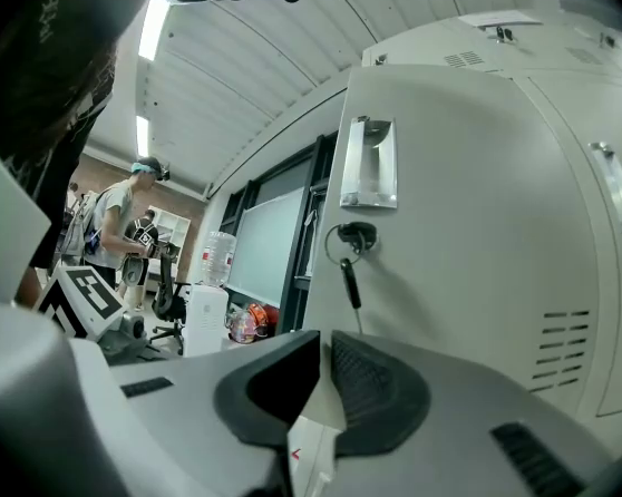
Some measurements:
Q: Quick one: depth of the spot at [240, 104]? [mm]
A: Close to 1636 mm.
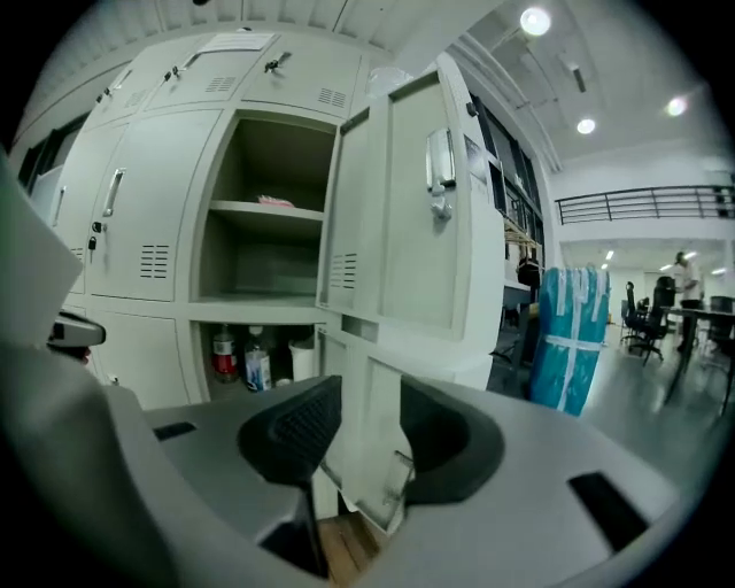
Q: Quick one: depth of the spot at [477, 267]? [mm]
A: Close to 426 mm.
